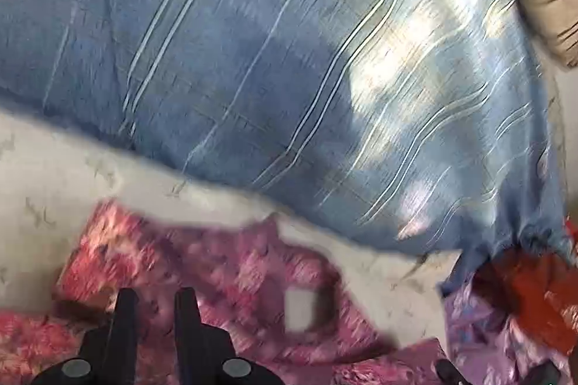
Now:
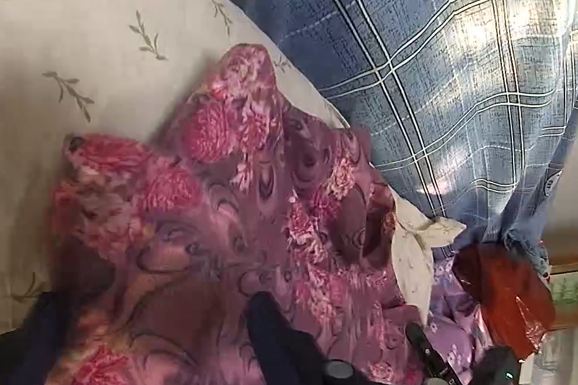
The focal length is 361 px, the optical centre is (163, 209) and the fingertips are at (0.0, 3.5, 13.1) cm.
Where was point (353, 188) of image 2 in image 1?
[265, 279]
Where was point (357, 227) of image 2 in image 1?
[277, 312]
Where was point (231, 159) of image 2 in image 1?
[101, 294]
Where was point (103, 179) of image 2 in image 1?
out of view
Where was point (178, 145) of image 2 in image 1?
[60, 293]
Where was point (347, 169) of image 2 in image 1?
[258, 262]
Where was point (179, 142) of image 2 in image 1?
[62, 290]
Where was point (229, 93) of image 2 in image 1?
[91, 245]
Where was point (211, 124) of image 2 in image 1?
[81, 271]
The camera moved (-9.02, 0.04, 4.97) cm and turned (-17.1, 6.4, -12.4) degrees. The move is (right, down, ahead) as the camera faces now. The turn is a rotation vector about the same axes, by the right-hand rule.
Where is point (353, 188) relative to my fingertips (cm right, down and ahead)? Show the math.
Same point in image 1: (265, 279)
Lens distortion: too large to triangulate
Estimated depth ≈ 23.6 cm
Right of the camera ≈ 13.8 cm
Down from the camera ≈ -1.5 cm
From the fingertips = (right, down, depth) - fingertips = (13.8, -1.5, 23.6) - (0.0, 3.5, 13.1) = (13.8, -5.0, 10.5) cm
If I closed now, would that point be between the fingertips? no
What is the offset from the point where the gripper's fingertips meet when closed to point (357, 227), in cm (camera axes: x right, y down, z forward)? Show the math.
Same point in image 1: (277, 312)
Lens distortion: too large to triangulate
Estimated depth ≈ 24.0 cm
Right of the camera ≈ 14.5 cm
Down from the camera ≈ 1.3 cm
From the fingertips = (right, down, depth) - fingertips = (14.5, 1.3, 24.0) - (0.0, 3.5, 13.1) = (14.5, -2.2, 10.9) cm
If I closed now, would that point be between the fingertips? no
